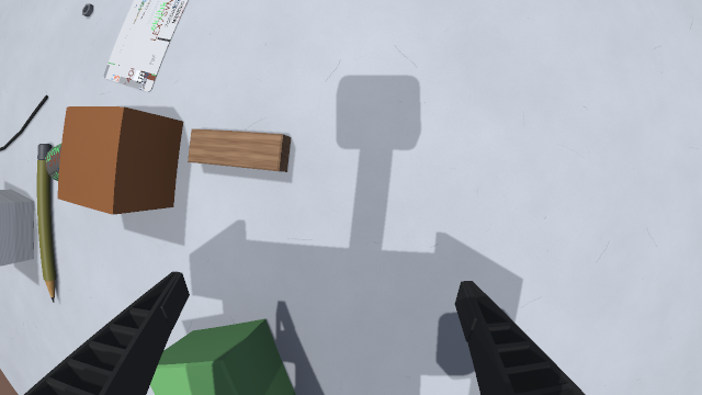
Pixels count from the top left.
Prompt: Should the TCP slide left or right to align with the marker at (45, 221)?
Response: The marker at (45, 221)? left.

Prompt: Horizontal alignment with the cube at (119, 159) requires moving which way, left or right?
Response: Left, as far as I can tell.

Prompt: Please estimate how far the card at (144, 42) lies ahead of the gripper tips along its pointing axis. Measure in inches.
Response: Estimated 5.1in.

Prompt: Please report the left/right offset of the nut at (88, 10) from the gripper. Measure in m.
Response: Should be 0.196m to the left.

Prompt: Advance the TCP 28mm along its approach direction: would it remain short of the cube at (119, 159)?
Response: yes

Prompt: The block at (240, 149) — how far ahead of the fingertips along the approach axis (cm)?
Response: Close to 7.3cm.

